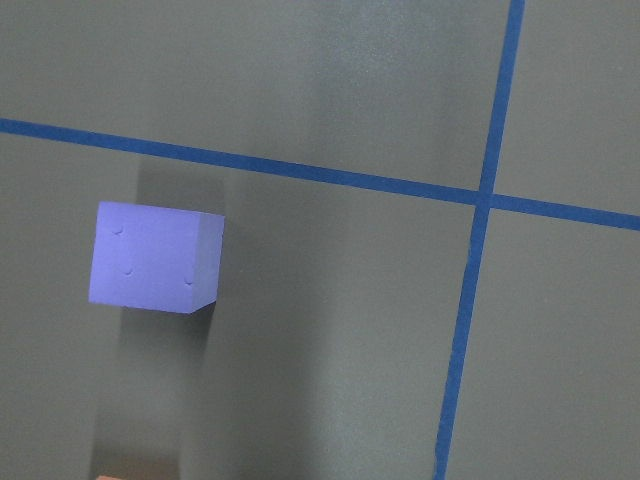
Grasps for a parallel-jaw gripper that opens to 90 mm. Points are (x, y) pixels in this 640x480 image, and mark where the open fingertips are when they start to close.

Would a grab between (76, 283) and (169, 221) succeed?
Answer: No

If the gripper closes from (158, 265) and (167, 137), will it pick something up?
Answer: No

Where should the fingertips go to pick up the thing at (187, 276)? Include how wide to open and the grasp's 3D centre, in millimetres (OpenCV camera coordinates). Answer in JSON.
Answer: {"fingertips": [[165, 318], [167, 192]], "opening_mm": 82, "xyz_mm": [-101, 11, 302]}

